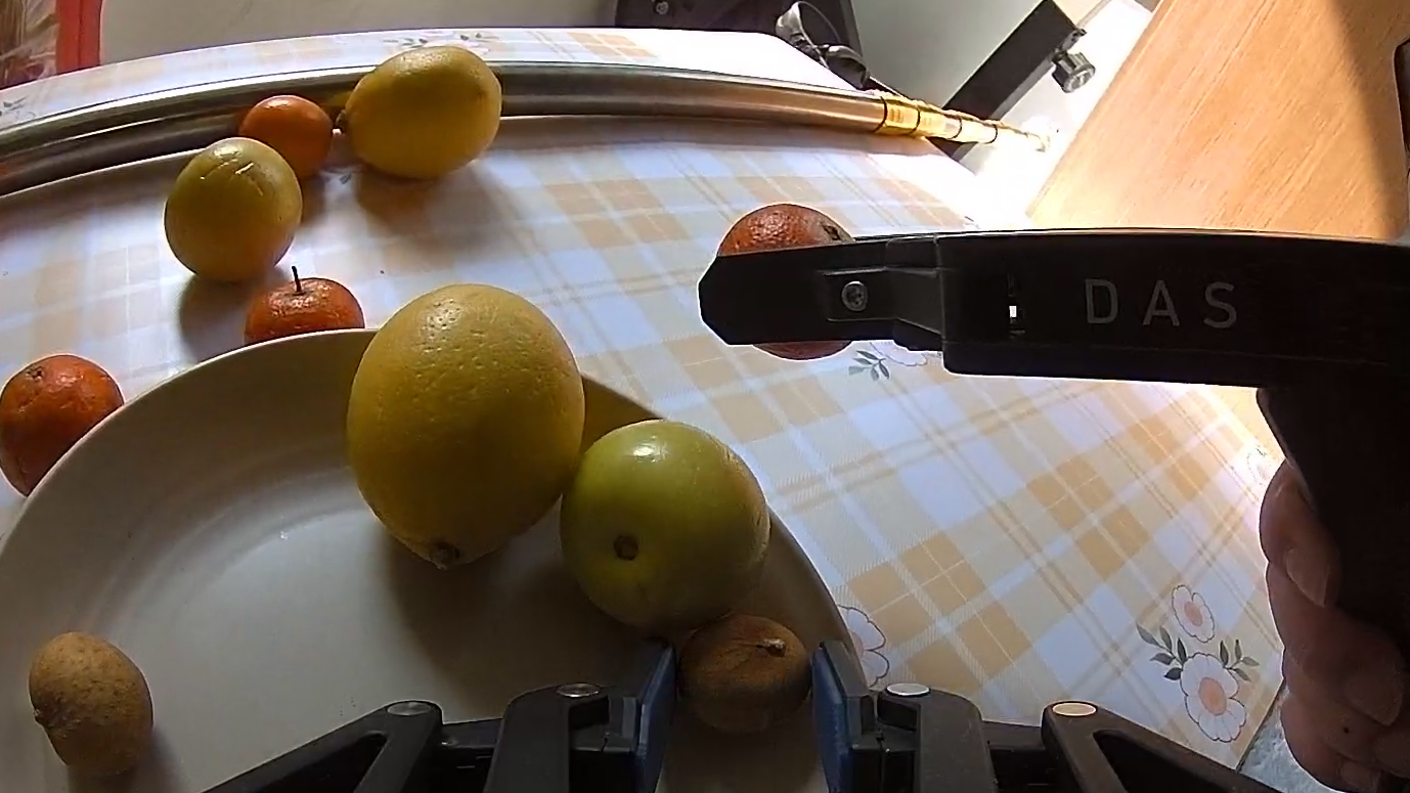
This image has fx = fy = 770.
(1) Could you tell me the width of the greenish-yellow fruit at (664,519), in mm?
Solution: 44
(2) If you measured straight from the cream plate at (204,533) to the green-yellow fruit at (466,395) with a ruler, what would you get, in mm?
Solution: 79
